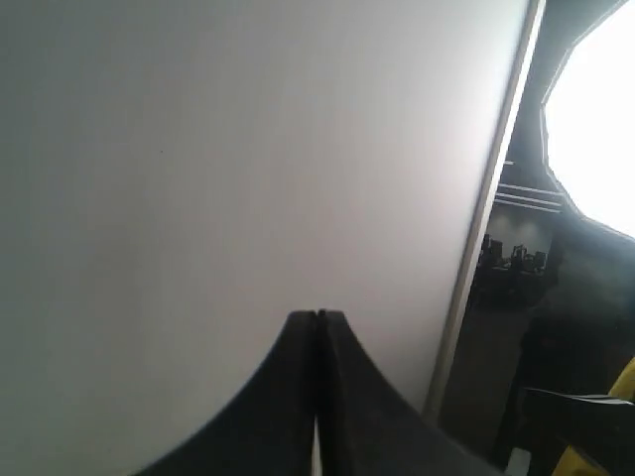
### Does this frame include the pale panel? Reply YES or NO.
YES

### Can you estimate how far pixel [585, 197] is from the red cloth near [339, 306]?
There isn't a red cloth in this view.

